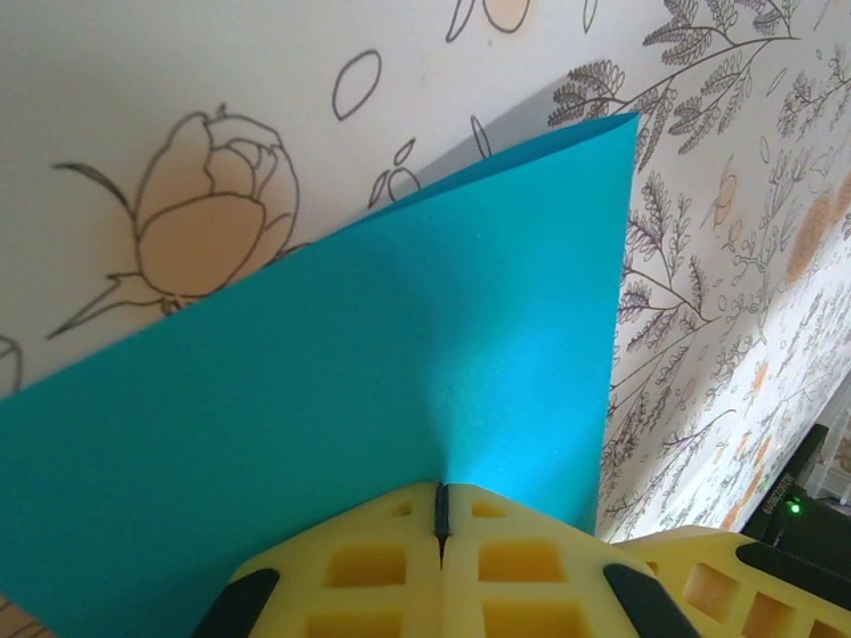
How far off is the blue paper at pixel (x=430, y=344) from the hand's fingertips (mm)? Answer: 35 millimetres
